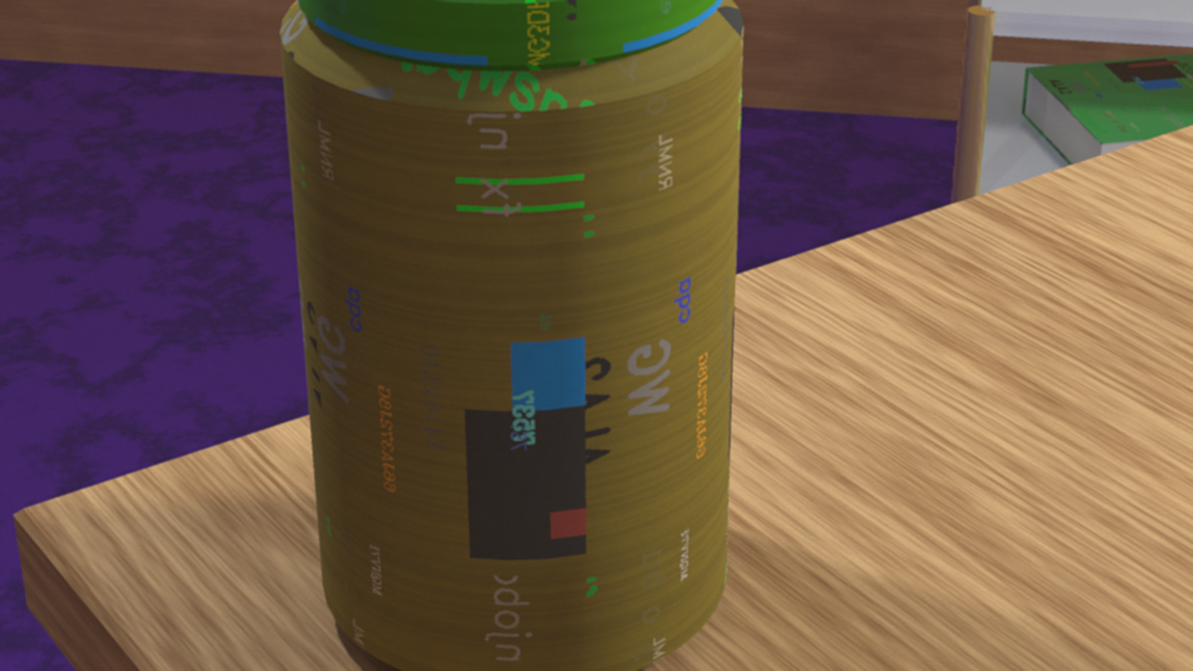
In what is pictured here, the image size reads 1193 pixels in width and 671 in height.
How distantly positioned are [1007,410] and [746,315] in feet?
0.257

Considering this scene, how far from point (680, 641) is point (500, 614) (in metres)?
0.042

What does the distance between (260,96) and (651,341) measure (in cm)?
269.0

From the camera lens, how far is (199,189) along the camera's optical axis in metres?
2.768

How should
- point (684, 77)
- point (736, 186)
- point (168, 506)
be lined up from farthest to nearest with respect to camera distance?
point (168, 506) → point (736, 186) → point (684, 77)

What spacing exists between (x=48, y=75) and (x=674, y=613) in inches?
110.45

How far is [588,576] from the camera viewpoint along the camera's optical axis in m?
0.422

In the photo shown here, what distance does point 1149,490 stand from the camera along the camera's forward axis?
1.661 feet

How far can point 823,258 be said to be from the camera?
24.01 inches

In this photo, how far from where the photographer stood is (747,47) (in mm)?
2953

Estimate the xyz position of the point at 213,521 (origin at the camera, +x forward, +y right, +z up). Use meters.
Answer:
(0.496, -0.086, -0.042)

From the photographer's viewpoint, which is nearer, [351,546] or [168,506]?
[351,546]

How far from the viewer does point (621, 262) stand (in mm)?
392

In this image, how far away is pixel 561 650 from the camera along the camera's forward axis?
42.9 centimetres

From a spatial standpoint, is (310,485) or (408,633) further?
(310,485)

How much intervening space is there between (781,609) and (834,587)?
0.014 m

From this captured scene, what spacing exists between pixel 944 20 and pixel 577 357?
8.417ft

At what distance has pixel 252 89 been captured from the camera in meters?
3.052

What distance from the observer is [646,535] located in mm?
424

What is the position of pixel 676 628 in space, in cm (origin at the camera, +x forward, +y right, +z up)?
(44.2, 1.6, -5.9)

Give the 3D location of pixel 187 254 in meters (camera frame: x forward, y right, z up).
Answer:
(2.609, -0.484, 0.095)

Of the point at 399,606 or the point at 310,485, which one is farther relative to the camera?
the point at 310,485

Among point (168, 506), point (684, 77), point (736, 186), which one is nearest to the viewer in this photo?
point (684, 77)
